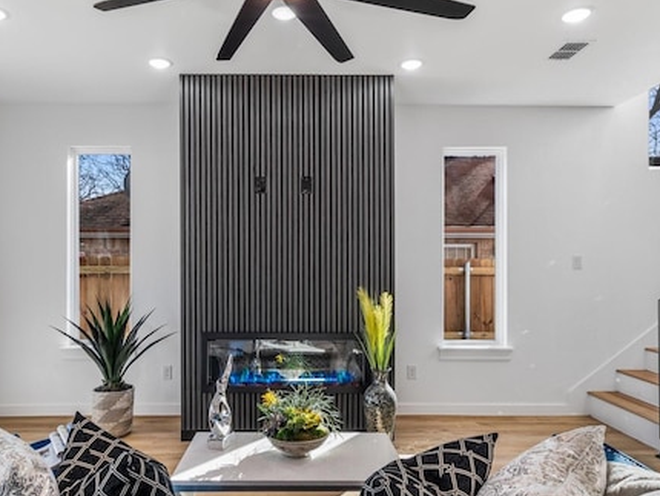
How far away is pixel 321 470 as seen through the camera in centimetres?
211

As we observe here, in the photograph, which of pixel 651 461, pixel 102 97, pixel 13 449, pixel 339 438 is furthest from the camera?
pixel 102 97

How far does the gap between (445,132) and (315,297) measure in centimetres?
183

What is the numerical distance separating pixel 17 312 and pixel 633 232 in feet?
16.9

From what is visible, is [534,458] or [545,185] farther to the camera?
[545,185]

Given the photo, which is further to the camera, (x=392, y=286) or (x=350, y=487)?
(x=392, y=286)

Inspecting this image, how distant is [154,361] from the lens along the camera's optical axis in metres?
4.12

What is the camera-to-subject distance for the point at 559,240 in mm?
4483

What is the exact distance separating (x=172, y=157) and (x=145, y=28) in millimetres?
1451

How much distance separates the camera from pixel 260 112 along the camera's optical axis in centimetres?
374

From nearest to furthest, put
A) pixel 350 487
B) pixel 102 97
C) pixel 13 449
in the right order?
pixel 13 449
pixel 350 487
pixel 102 97

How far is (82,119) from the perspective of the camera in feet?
13.8

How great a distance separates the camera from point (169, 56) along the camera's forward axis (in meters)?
3.30

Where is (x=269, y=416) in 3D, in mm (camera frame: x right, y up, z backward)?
(-275, -756, -2275)

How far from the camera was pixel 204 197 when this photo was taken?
3695mm

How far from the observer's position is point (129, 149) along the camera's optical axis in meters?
4.26

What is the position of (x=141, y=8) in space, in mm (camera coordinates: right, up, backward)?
(-977, 1236, -2656)

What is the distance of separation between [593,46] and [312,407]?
8.99ft

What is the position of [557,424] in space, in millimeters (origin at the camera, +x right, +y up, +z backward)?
(1770, -1387, -4152)

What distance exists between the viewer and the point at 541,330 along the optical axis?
14.6 ft

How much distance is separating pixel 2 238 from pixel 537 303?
4471 mm

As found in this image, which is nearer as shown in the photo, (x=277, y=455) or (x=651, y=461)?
(x=277, y=455)

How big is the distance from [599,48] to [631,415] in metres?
2.55
